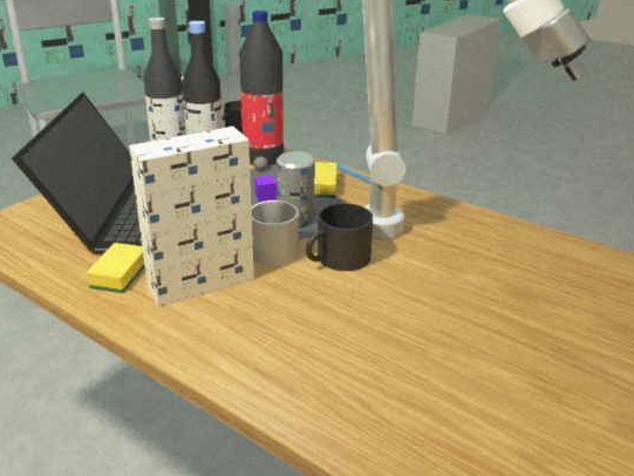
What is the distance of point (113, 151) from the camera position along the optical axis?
1258 mm

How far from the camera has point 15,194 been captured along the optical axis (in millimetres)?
2674

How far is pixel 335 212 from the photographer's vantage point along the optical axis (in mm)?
1087

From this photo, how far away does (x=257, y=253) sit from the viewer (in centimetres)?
105.3

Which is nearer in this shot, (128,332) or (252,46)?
(128,332)

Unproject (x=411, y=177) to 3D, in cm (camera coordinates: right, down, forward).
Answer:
(41.0, -26.1, 285.5)

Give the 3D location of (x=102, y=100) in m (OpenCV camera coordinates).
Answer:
(-0.770, -0.493, 2.313)

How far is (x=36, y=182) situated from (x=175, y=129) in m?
0.390

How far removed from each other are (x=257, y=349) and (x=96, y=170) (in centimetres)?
51.1

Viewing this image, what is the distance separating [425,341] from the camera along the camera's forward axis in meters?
0.905

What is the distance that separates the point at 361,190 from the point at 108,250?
0.505 metres

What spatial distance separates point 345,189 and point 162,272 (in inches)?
18.85

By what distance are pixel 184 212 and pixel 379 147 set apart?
1.124 ft

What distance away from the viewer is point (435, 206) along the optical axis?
1239mm

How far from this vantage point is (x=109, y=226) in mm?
1131

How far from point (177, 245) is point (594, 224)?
2.022 meters

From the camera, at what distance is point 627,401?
0.817m

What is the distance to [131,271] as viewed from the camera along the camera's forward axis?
3.294 ft

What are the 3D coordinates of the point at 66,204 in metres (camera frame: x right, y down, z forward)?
(-0.406, -0.054, 1.052)
